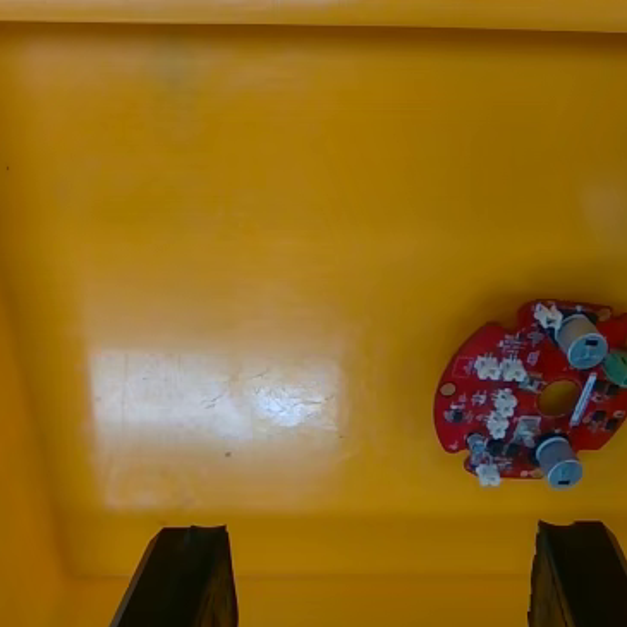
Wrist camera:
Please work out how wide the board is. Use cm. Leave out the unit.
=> 9.1
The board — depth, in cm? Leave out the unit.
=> 27.9
